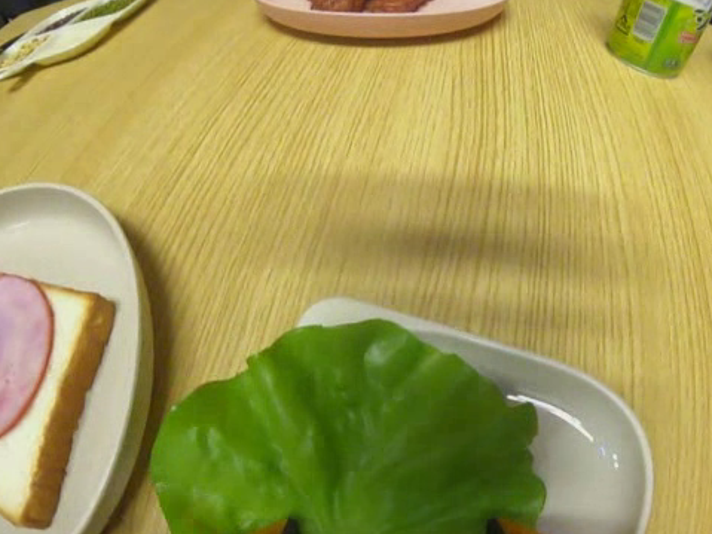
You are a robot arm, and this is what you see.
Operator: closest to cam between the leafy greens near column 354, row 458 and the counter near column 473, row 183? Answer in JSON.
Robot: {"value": "leafy greens"}
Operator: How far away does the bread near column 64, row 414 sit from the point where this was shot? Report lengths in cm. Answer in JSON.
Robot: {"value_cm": 15.2}
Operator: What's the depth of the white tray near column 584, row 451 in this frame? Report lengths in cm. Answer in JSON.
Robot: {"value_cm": 13.9}
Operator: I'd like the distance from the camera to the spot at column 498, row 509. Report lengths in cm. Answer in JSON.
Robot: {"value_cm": 12.1}
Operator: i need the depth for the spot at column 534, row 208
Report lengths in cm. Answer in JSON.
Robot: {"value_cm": 20.9}
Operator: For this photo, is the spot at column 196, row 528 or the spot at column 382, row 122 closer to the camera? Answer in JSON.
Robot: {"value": "spot at column 196, row 528"}
